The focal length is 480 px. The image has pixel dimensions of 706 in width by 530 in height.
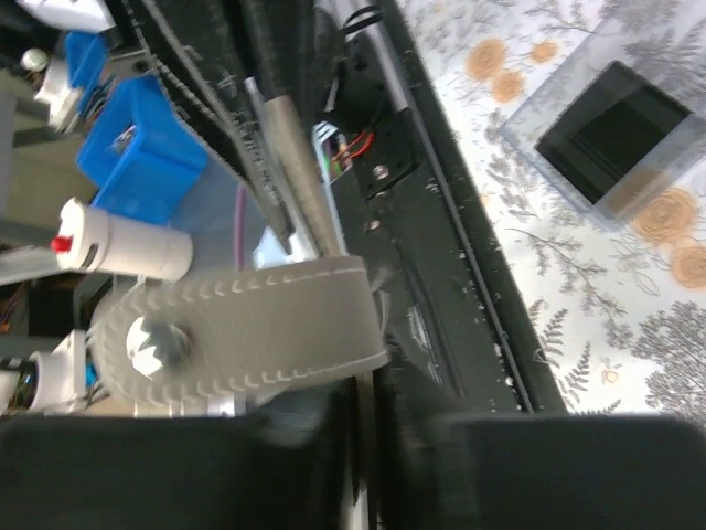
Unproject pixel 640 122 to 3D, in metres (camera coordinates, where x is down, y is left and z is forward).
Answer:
(-0.097, -0.196, 0.316)

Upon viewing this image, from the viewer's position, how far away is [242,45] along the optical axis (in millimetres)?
133

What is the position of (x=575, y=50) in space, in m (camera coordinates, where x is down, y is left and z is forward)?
(-0.175, -0.181, 0.381)

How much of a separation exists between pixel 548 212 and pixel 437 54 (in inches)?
8.35

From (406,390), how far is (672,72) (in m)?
0.362

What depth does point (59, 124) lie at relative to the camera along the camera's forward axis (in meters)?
1.263

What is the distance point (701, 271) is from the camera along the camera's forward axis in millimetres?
298

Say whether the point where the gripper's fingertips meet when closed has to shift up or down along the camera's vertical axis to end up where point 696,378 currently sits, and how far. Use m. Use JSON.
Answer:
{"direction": "down", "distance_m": 0.051}

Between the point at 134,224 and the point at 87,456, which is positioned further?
the point at 134,224

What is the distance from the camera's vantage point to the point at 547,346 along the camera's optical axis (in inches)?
14.01

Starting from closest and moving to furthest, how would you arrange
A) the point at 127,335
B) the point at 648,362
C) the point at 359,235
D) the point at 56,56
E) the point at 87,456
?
the point at 87,456, the point at 127,335, the point at 648,362, the point at 359,235, the point at 56,56

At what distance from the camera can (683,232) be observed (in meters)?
0.308

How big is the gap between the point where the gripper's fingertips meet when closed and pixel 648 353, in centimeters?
25.5

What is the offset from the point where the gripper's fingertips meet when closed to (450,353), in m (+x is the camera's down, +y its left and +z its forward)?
(0.057, -0.080, 0.260)

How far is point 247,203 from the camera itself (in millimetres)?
658

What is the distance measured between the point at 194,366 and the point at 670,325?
1.068 feet

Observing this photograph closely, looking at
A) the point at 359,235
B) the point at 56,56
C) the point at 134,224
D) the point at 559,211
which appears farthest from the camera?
the point at 56,56

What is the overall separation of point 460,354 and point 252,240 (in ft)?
1.126

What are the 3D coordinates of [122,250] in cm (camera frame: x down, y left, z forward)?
(-2.0, 31.0, 65.4)

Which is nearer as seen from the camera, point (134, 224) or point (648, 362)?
point (648, 362)

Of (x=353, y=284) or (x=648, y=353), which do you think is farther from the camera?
(x=648, y=353)

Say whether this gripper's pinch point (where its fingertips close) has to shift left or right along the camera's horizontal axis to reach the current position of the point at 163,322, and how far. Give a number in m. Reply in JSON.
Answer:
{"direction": "left", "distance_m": 0.036}

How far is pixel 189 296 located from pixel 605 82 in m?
0.358

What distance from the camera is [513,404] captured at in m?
0.365

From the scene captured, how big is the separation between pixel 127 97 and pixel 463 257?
0.612 metres

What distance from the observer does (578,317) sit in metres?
0.344

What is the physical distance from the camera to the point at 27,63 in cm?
112.3
